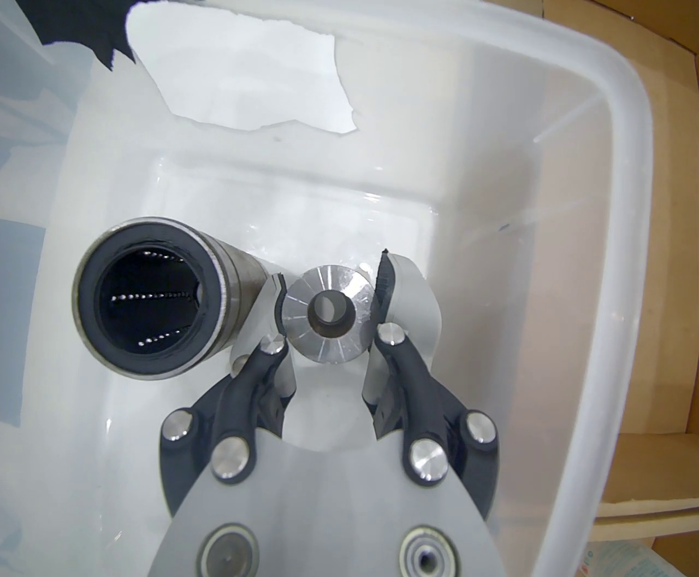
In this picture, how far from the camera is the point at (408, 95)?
Roughly 3.2 inches.

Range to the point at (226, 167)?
Roughly 5.9 inches.

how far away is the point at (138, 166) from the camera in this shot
Roughly 5.8 inches.

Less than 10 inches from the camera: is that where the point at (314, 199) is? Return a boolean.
True

